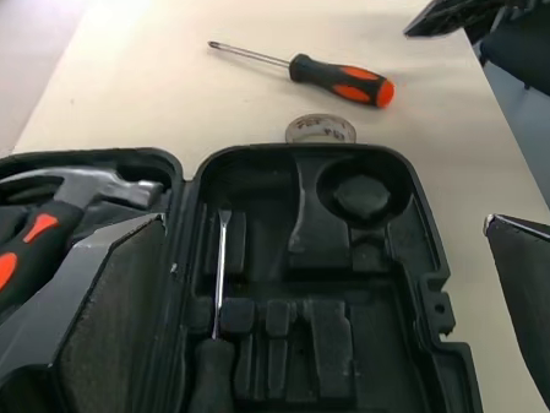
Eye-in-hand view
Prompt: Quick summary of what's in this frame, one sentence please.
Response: An open black molded tool case holding a few tools sits on a light-colored table, with another screwdriver and a roll of tape lying behind it and gripper fingers at the edges.

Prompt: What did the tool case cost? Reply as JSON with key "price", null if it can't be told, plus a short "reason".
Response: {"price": null, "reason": "can't tell the price from a photo"}

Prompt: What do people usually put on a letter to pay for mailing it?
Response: A postage stamp

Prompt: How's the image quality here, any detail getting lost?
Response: It's a bit soft, and detail is hard to make out in the dark parts of the case.

Prompt: Depth reading at the hammer at <32, 223>? Roughly is fine.
Response: approximately 29 cm

Prompt: Give the depth of the spot at <299, 385> relative to the camera. Roughly is fine.
Response: approximately 23 cm

Prompt: Let me know the depth of the spot at <128, 379>. Roughly is fine.
Response: approximately 8 cm

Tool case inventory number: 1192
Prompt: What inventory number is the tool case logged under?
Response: The tool case is logged under inventory number 1192.

